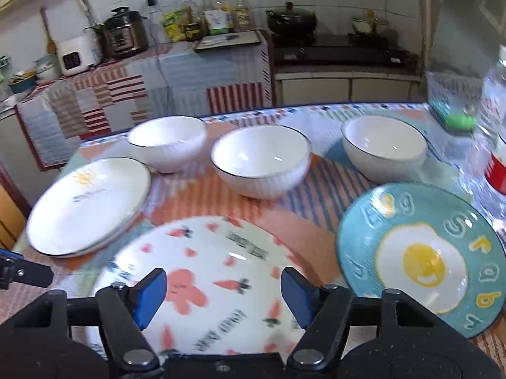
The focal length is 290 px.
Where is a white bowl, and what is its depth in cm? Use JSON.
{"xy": [261, 162], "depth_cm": 38.3}
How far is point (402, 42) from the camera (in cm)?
112.6
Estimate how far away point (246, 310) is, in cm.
25.7
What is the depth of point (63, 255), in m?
0.310
